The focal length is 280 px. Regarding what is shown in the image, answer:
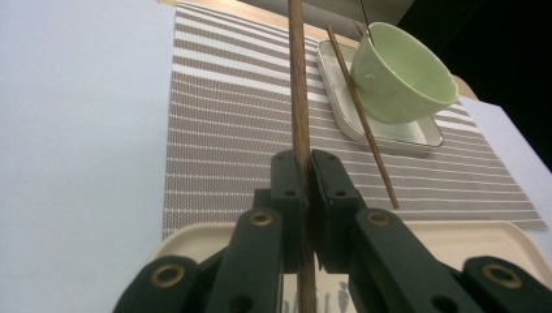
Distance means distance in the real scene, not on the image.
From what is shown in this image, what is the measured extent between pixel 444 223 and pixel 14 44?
0.370 meters

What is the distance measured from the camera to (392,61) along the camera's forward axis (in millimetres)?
347

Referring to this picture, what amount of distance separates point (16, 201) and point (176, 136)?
0.096 meters

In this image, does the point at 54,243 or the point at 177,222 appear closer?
the point at 54,243

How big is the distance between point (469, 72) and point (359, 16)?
2.409 feet

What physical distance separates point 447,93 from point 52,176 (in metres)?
0.359

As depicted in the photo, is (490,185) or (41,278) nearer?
(41,278)

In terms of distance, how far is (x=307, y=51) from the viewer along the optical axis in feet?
1.151

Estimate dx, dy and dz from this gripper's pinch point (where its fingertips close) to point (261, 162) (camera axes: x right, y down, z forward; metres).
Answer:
(-0.022, -0.001, 0.115)

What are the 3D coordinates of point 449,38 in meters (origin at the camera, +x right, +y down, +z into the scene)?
(0.798, -0.537, 1.278)

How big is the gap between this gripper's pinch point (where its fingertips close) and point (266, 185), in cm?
10.7

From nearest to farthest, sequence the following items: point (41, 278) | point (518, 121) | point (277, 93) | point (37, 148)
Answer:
point (41, 278) → point (37, 148) → point (277, 93) → point (518, 121)

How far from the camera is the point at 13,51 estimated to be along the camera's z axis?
0.634 ft

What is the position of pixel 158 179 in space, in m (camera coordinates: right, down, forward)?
(-0.077, 0.015, 0.185)

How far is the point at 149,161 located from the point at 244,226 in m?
0.145

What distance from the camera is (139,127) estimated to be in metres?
0.200

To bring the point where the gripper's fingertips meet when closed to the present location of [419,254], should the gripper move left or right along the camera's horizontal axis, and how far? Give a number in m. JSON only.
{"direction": "right", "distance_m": 0.019}

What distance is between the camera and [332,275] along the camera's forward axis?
193 millimetres

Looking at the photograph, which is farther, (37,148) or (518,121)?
(518,121)

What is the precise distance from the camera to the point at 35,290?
0.131m

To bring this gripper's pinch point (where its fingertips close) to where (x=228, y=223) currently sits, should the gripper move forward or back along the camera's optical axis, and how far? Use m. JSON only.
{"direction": "forward", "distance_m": 0.060}

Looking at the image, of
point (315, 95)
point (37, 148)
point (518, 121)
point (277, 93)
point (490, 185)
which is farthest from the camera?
point (518, 121)

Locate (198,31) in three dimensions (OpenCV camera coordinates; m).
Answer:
(-0.078, -0.126, 0.285)

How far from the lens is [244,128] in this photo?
24.0 centimetres

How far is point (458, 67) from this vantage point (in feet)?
4.201

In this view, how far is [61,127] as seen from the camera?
0.178 metres

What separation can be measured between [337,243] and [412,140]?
0.965 feet
